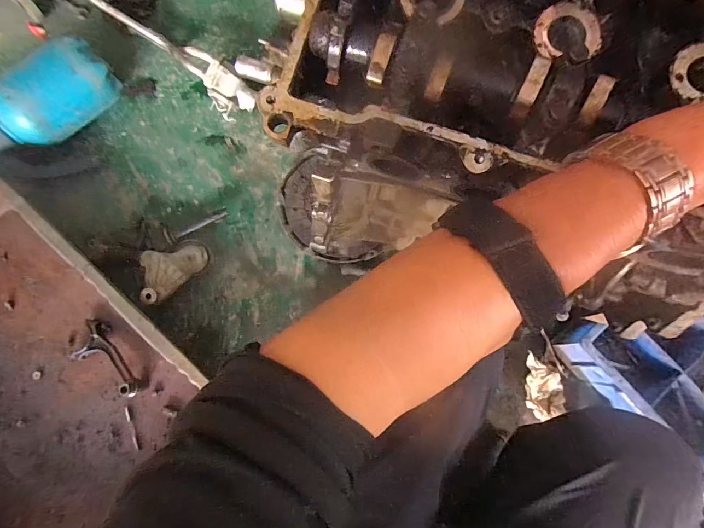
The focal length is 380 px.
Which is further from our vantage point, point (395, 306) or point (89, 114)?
point (89, 114)

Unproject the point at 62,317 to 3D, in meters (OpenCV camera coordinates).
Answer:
(-0.543, 0.101, 0.680)

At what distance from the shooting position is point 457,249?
0.554 feet

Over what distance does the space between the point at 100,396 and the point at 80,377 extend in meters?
0.050

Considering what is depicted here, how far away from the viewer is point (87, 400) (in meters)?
0.639

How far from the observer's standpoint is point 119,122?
773mm

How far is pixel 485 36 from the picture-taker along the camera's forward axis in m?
0.250

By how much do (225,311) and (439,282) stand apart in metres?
0.612

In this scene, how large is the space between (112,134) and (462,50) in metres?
0.775

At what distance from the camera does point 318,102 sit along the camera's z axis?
0.811ft

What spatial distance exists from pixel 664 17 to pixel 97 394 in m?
0.851

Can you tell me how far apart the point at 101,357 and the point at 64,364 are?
0.248 ft

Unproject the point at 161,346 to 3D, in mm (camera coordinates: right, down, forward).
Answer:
(-303, 131, 582)

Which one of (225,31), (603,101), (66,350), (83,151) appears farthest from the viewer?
(225,31)

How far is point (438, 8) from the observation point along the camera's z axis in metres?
0.252

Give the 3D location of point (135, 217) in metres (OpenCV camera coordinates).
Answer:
(-0.427, -0.090, 0.724)

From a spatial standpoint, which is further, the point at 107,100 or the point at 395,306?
the point at 107,100

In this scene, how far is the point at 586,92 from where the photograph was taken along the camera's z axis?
0.724 feet

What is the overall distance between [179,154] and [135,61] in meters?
0.238

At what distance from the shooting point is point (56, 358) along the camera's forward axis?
66.1 centimetres

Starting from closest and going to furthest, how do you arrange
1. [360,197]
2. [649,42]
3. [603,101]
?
[603,101] < [649,42] < [360,197]

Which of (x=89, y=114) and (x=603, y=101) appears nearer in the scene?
(x=603, y=101)

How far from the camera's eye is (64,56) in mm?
668
